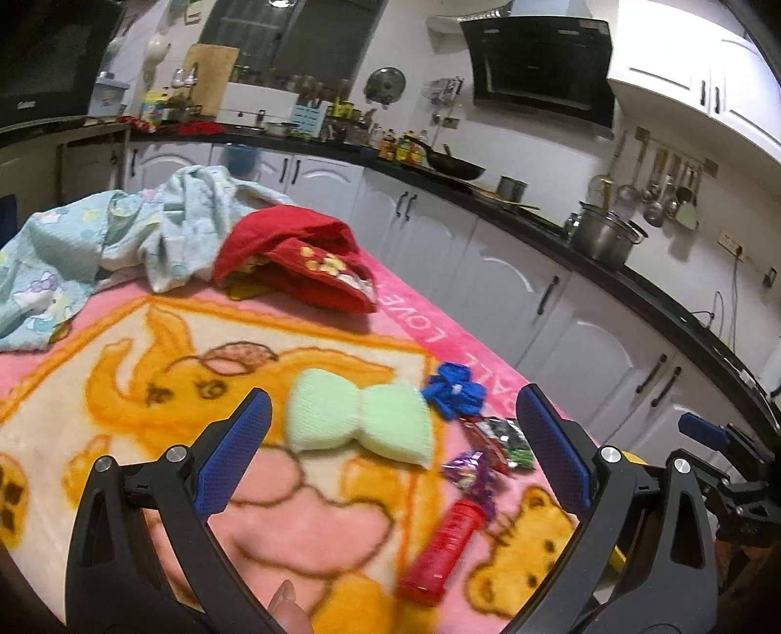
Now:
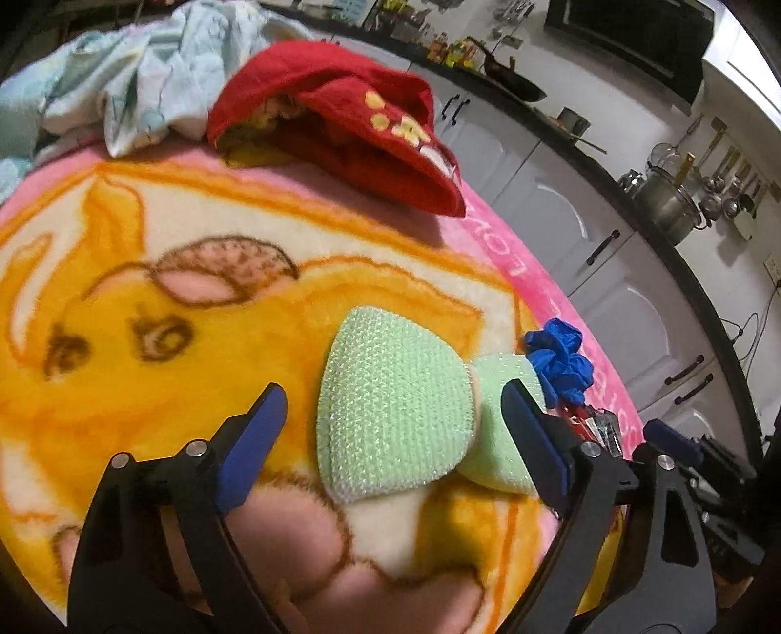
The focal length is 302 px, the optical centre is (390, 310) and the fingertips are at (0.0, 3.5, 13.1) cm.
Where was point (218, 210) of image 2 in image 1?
[229, 327]
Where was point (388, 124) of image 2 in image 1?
[317, 265]
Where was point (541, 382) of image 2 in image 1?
[432, 402]
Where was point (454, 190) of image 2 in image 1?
[363, 297]
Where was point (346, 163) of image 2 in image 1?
[300, 289]
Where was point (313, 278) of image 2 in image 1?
[285, 360]
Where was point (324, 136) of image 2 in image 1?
[285, 274]
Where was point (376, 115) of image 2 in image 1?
[308, 261]
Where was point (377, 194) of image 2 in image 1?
[322, 307]
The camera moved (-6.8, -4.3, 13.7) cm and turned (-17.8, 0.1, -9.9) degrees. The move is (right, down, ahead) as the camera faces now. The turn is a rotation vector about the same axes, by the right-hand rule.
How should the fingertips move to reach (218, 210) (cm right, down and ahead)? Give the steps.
In image 1: (229, 327)
Lens distortion: too large to triangulate
Estimated depth ≈ 16.3 cm
Right of the camera ≈ -11.0 cm
Down from the camera ≈ -6.4 cm
Offset = (right, down, depth) - fingertips = (-11.0, -6.4, 16.3) - (0.0, 3.5, 13.1) = (-11.0, -9.9, 3.2) cm
Between the fingers? no
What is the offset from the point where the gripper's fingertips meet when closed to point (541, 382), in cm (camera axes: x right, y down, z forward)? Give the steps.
In image 1: (432, 402)
Lens distortion: too large to triangulate
Estimated depth ≈ 19.1 cm
Right of the camera ≈ 10.7 cm
Down from the camera ≈ 5.1 cm
Offset = (right, down, depth) - fingertips = (10.7, 5.1, 19.1) - (0.0, 3.5, 13.1) = (10.7, 1.6, 6.0) cm
Between the fingers? no
